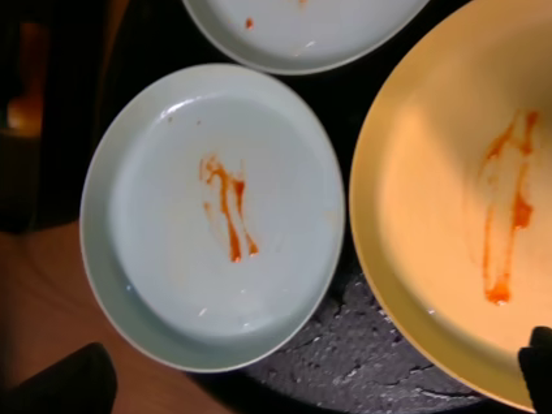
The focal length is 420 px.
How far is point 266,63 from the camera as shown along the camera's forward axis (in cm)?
25.1

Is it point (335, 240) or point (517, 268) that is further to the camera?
point (335, 240)

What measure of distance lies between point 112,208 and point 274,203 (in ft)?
0.41

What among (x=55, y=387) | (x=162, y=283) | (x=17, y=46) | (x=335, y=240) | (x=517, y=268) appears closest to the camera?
(x=55, y=387)

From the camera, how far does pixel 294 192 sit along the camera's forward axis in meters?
0.25

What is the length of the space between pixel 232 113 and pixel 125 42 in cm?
11.4

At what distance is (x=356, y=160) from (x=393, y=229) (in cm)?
4.1

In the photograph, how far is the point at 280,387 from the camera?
0.26 metres

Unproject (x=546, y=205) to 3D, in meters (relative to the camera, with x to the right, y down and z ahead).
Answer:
(0.123, -0.001, 0.182)

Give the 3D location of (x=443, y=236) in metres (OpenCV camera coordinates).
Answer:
(0.083, 0.015, 0.204)

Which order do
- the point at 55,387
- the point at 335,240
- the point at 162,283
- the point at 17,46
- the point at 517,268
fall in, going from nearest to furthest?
the point at 55,387
the point at 517,268
the point at 335,240
the point at 162,283
the point at 17,46

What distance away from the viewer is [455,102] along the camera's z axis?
7.93 inches

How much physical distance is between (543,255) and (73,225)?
34.2 cm

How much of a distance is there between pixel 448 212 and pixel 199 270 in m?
0.16

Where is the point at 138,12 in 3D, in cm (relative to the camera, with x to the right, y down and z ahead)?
(-9.8, -13.9, 31.1)

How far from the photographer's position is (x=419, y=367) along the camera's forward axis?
0.714 feet

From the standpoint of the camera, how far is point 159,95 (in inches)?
11.13

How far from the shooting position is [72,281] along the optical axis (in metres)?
0.36

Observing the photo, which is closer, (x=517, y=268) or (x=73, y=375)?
(x=73, y=375)

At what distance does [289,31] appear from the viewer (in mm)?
251

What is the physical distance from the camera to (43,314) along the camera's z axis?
383mm

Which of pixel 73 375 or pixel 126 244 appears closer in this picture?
pixel 73 375

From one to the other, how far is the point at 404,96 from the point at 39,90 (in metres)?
0.30
